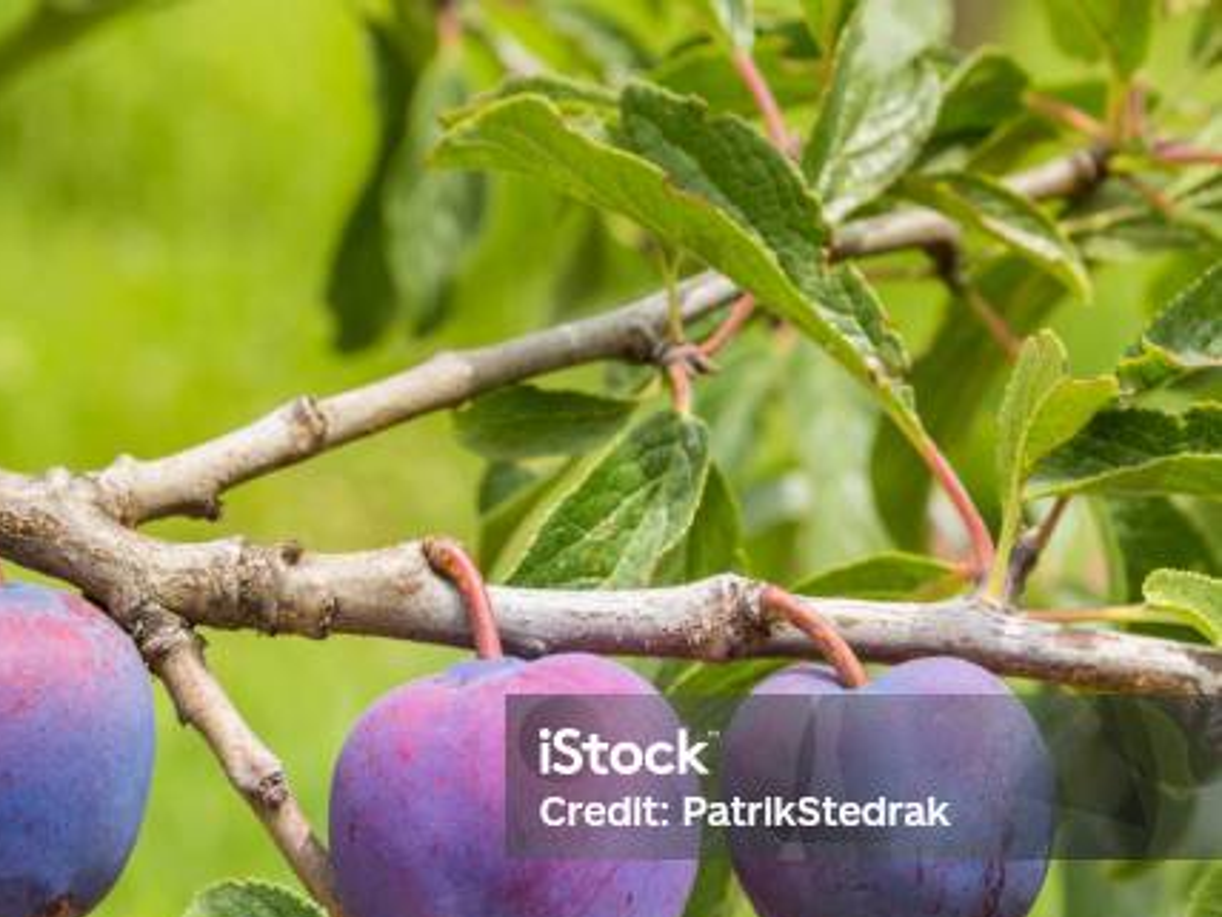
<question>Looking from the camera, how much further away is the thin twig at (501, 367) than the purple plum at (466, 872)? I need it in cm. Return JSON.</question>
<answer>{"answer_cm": 10.8}</answer>
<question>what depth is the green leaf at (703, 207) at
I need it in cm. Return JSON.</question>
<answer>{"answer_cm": 43.3}</answer>
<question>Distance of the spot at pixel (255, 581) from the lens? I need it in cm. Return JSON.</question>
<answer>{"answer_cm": 41.6}</answer>
